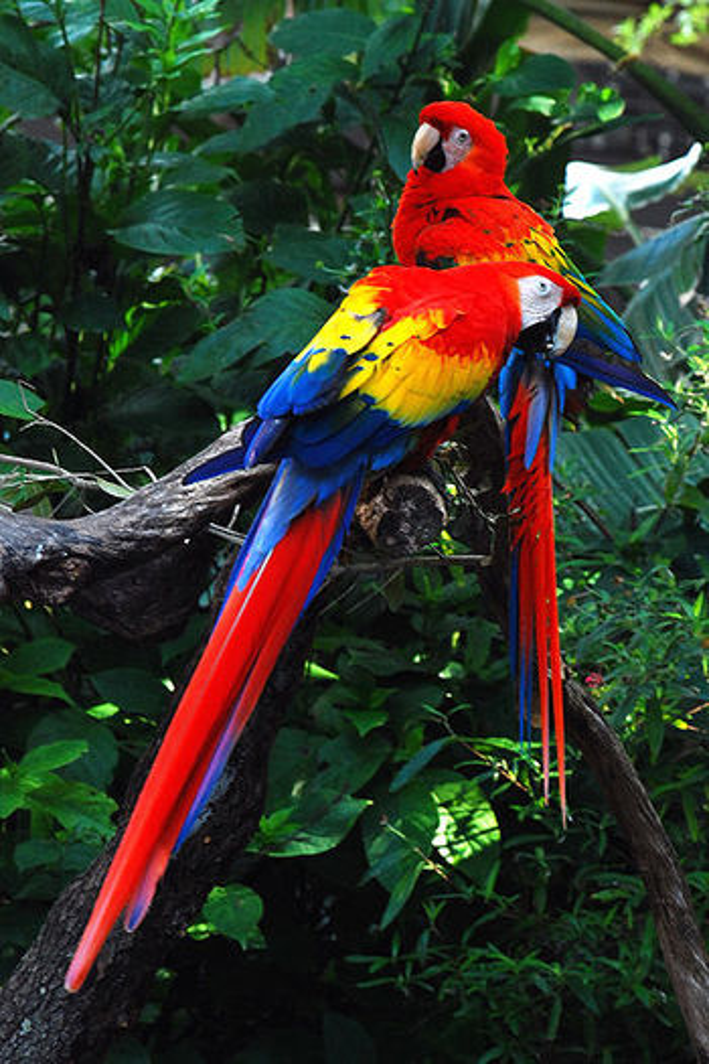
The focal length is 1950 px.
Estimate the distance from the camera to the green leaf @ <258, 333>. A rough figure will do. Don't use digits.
Two hundred six centimetres.
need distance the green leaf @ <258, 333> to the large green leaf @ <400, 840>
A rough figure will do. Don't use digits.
Fifty-five centimetres.
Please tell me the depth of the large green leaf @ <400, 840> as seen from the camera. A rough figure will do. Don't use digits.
One hundred ninety-four centimetres.
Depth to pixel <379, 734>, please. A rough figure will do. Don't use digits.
Two hundred five centimetres.
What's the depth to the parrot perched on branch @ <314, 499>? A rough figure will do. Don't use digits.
One hundred forty centimetres.
